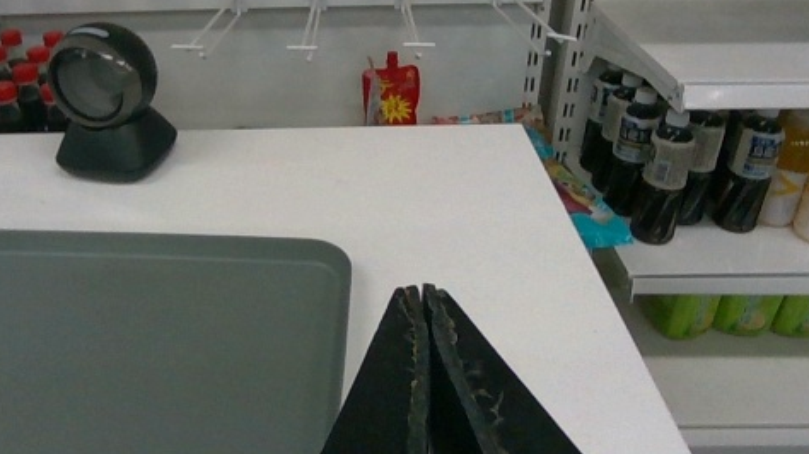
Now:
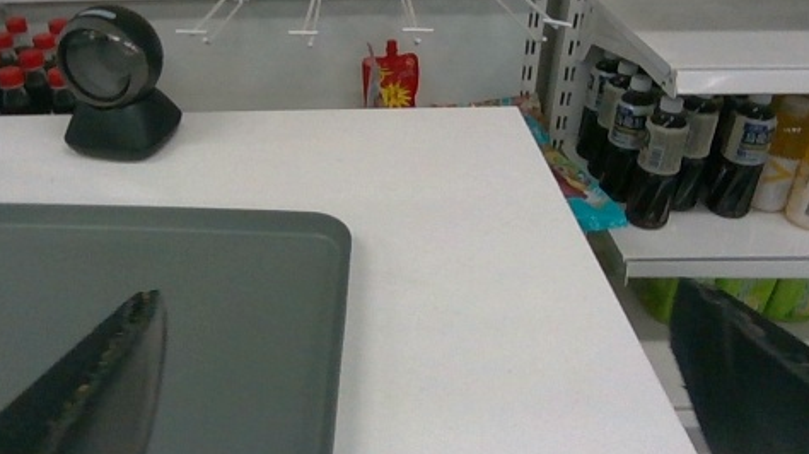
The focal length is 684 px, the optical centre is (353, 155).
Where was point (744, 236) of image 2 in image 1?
[752, 251]
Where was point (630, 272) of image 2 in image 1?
[636, 288]
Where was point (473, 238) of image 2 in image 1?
[477, 265]
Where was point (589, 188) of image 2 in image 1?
[594, 203]
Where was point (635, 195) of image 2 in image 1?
[641, 209]
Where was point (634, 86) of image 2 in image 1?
[638, 98]
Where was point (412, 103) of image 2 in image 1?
[413, 115]
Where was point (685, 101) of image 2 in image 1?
[691, 115]
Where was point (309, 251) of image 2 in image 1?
[308, 280]
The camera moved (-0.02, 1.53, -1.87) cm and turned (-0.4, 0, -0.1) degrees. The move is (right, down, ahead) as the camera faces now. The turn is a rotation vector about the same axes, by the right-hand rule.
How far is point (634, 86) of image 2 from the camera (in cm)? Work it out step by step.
In image 1: (638, 98)
Lens distortion: small
With the camera's turn undone = (638, 98) rotated by (0.4, 0, 0.1) degrees = (638, 94)
Shift in y = 94 - 86 = 8 px, too small to triangulate
Depth by eye: about 104.4 cm
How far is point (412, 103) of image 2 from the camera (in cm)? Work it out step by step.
In image 1: (413, 115)
Lens distortion: small
With the camera's turn undone = (413, 115) rotated by (0.4, 0, 0.1) degrees = (413, 110)
Shift in y = 110 - 103 = 7 px, too small to triangulate
Depth by eye: about 117.6 cm
